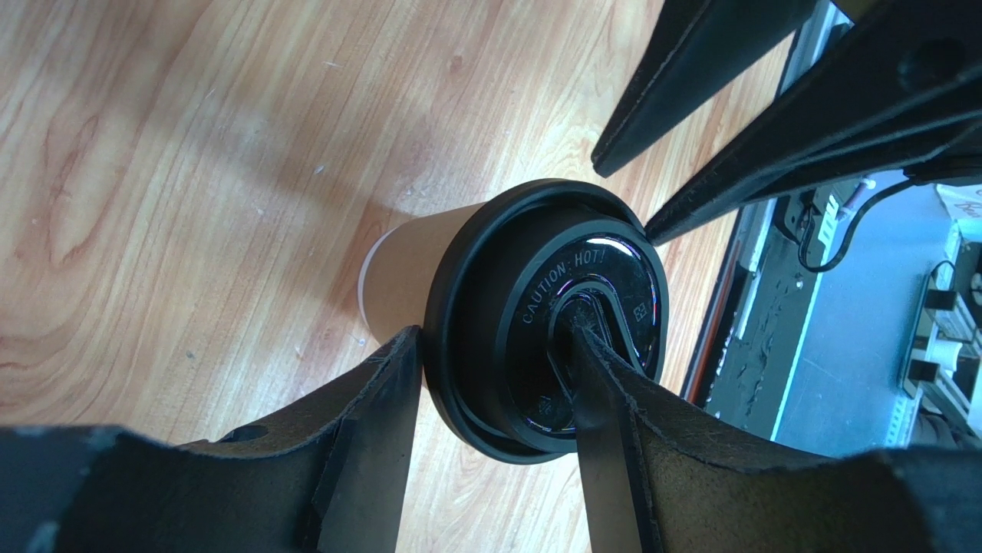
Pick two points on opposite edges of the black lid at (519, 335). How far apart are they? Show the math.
True size ≈ 7.9 cm
Edges: (436, 406), (642, 231)
Size in the image = sqrt((642 - 436)^2 + (406 - 231)^2) = 270 px
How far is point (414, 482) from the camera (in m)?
0.242
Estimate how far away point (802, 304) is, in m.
0.463
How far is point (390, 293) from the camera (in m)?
0.183
